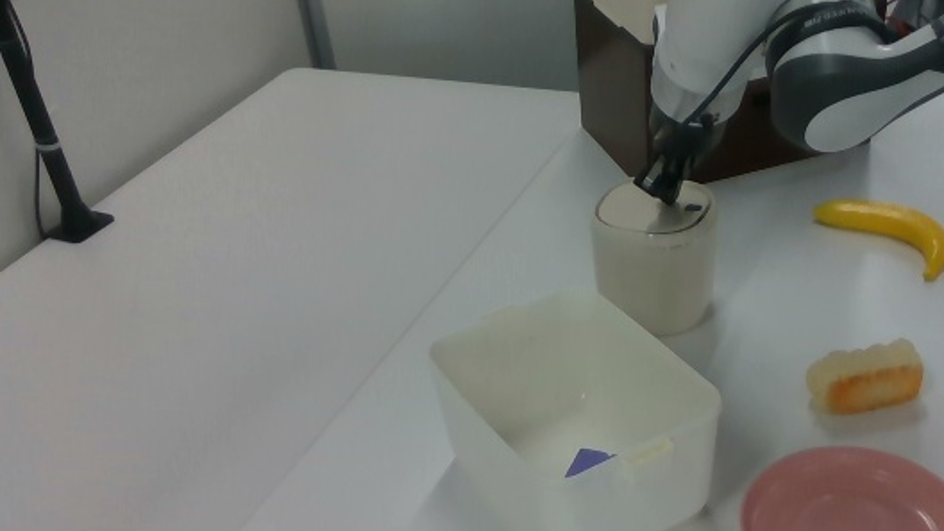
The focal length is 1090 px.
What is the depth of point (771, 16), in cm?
91.8
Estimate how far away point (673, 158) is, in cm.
107.3
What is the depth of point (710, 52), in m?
0.92
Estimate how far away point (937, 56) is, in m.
0.85
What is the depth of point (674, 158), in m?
1.07
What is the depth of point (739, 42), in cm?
90.9
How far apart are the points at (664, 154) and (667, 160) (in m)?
0.007
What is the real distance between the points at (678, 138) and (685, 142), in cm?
0.8
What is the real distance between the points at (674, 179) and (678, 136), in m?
0.10
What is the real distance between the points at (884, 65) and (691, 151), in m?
0.24
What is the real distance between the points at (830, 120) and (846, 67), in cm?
4.3
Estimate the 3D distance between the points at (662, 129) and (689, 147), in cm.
3.1
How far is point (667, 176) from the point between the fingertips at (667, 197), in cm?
5.1
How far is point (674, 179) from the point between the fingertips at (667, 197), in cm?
6.5
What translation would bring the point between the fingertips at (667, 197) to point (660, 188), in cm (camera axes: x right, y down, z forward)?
-1.6, 0.4, -9.8
